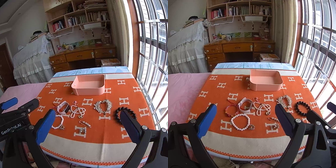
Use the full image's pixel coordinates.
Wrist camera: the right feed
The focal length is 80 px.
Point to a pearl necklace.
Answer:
(262, 108)

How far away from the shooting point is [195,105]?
31.3 cm

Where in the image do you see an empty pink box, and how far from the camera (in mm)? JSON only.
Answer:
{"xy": [266, 80], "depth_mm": 467}

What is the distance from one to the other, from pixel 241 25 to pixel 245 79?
1.447 m

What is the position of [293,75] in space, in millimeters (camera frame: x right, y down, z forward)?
(301, -55, 514)

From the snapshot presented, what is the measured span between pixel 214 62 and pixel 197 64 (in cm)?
34.0

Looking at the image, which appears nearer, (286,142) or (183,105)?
(286,142)

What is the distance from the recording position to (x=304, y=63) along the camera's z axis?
818mm

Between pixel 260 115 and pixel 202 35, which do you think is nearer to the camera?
pixel 260 115

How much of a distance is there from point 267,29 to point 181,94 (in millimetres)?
1704

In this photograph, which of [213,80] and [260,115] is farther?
[213,80]

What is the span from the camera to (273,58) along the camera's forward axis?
0.985m

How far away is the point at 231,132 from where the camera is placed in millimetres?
244

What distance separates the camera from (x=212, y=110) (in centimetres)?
9.8

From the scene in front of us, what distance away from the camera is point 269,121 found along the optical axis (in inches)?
11.12

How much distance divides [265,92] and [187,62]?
1564 mm

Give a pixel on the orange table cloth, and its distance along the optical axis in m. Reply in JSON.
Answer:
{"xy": [222, 93], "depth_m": 0.389}

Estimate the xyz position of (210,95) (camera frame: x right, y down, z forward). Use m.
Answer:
(-0.212, 0.064, 0.371)

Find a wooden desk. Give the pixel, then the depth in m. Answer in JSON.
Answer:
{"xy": [240, 47], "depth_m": 1.135}

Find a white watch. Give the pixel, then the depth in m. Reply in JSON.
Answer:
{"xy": [246, 105], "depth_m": 0.340}

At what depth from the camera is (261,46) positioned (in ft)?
3.691

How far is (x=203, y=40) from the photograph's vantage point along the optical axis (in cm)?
110.2

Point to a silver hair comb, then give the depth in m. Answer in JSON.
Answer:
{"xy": [285, 101], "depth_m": 0.353}
